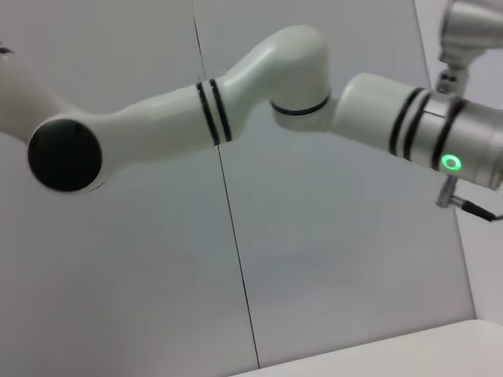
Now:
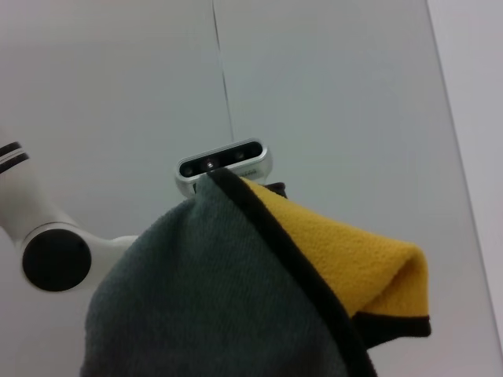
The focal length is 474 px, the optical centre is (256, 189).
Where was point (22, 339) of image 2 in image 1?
[4, 287]
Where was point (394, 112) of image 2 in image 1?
[364, 49]
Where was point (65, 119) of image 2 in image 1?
[29, 64]
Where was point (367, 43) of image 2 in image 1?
out of view
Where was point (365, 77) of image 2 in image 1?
[336, 13]
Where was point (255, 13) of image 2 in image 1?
out of view
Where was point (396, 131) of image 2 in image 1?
[367, 68]
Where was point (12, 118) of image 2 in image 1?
out of view
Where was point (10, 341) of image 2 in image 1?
out of view
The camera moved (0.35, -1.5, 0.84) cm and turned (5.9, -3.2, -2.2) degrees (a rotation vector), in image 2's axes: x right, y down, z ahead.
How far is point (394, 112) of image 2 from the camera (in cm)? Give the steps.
Same point in image 1: (364, 49)
Lens distortion: small
With the camera's turn undone = (364, 49) rotated by (-5.9, 3.2, 2.2) degrees = (394, 104)
Shift in y = 104 − 112 = -8 px, too small to triangulate
Estimated depth ≈ 82.6 cm
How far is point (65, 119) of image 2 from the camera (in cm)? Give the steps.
Same point in image 1: (29, 64)
Lens distortion: small
With the camera's turn undone = (29, 64) rotated by (-5.9, 3.2, 2.2) degrees = (69, 110)
Shift in y = 110 − 119 = -9 px, too small to triangulate
Estimated depth ≈ 73.7 cm
